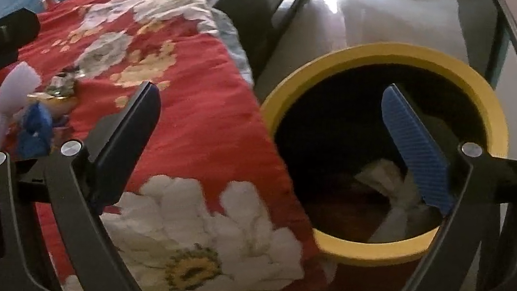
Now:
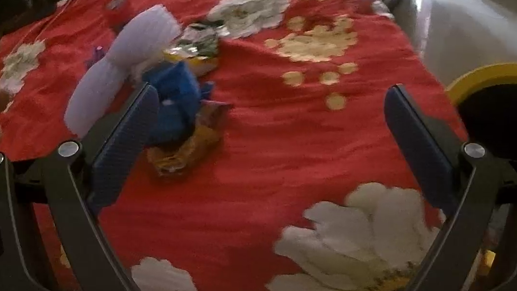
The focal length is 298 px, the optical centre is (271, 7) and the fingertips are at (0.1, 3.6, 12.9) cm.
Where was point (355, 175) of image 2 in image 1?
[149, 169]
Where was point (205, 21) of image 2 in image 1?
[71, 68]
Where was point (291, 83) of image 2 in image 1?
[119, 106]
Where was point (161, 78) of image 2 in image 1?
[28, 117]
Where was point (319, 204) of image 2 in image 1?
[124, 194]
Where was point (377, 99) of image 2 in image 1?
[180, 107]
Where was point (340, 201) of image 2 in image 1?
[137, 191]
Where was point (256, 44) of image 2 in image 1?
[103, 79]
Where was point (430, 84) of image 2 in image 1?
[230, 86]
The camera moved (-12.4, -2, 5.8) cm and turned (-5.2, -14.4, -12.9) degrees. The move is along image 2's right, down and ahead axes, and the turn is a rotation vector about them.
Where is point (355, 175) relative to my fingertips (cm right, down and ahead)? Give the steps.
Match in image 1: (149, 169)
Lens distortion: too large to triangulate
Depth ≈ 16.9 cm
Right of the camera ≈ 5.6 cm
Down from the camera ≈ 11.1 cm
Offset = (right, down, depth) - fingertips = (5.6, 11.1, 16.9) - (0.1, 3.6, 12.9) = (5.5, 7.5, 4.0) cm
Would closing now pinch that exact spot? no
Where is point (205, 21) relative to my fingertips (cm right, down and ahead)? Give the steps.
Match in image 1: (71, 68)
Lens distortion: too large to triangulate
Depth ≈ 36.3 cm
Right of the camera = (x - centre x) · depth / focal length = (205 - 271) · 36.3 / 298 = -8.0 cm
Down from the camera = (y - centre y) · depth / focal length = (21 - 7) · 36.3 / 298 = 1.7 cm
Offset = (right, down, depth) - fingertips = (-8.0, 1.7, 36.3) - (0.1, 3.6, 12.9) = (-8.1, -1.9, 23.4) cm
Would closing now pinch that exact spot? no
